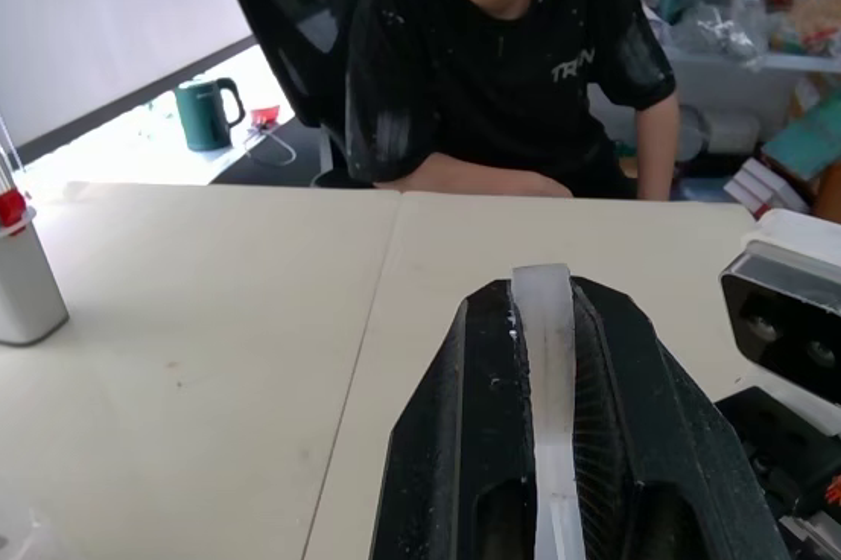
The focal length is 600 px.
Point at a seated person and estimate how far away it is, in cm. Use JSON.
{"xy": [502, 52], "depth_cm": 84.8}
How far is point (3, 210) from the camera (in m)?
0.39
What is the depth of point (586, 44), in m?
0.89
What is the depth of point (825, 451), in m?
0.17
